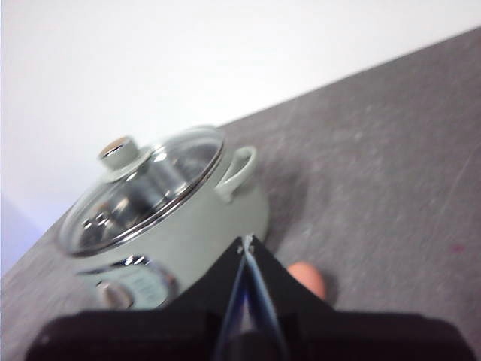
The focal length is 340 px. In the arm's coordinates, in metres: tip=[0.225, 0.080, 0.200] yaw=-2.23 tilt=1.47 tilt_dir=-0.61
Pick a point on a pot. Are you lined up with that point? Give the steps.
Pot: at (173, 199)
Spot straight below the gripper: below the image
Gap right in the image ~ -0.101 m
Gap up in the image ~ 0.176 m
Image right, in the arm's axes = (cos(yaw), sin(yaw)) = (cos(-2.23), sin(-2.23)) = (-0.612, -0.790)
Image up, in the arm's axes = (-sin(yaw), cos(yaw)) = (0.790, -0.612)
Move = gap right * image right + gap up * image up = -0.101 * (-0.612, -0.790) + 0.176 * (0.790, -0.612) = (0.201, -0.028) m
New position = tip + move = (0.225, 0.080) + (0.201, -0.028) = (0.426, 0.052) m
Distance to move = sqrt(0.201**2 + (-0.028)**2) = 0.203 m
Lined up (within 0.02 m)? 0.203 >= 0.02, so no
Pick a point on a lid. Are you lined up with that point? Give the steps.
Lid: at (147, 180)
Spot straight below the gripper: below the image
Gap right in the image ~ -0.158 m
Gap up in the image ~ 0.266 m
Image right, in the arm's axes = (cos(yaw), sin(yaw)) = (cos(-2.23), sin(-2.23)) = (-0.612, -0.790)
Image up, in the arm's axes = (-sin(yaw), cos(yaw)) = (0.790, -0.612)
Move = gap right * image right + gap up * image up = -0.158 * (-0.612, -0.790) + 0.266 * (0.790, -0.612) = (0.307, -0.038) m
New position = tip + move = (0.225, 0.080) + (0.307, -0.038) = (0.532, 0.042) m
Distance to move = sqrt(0.307**2 + (-0.038)**2) = 0.309 m
Lined up (within 0.02 m)? 0.309 >= 0.02, so no
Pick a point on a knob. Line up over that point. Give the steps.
Knob: at (114, 295)
Spot straight below the gripper: below the image
Gap right in the image ~ -0.195 m
Gap up in the image ~ 0.142 m
Image right, in the arm's axes = (cos(yaw), sin(yaw)) = (cos(-2.23), sin(-2.23)) = (-0.612, -0.790)
Image up, in the arm's axes = (-sin(yaw), cos(yaw)) = (0.790, -0.612)
Move = gap right * image right + gap up * image up = -0.195 * (-0.612, -0.790) + 0.142 * (0.790, -0.612) = (0.232, 0.067) m
New position = tip + move = (0.225, 0.080) + (0.232, 0.067) = (0.457, 0.147) m
Distance to move = sqrt(0.232**2 + 0.067**2) = 0.241 m
Already lined up (within 0.02 m)? 0.241 >= 0.02, so no
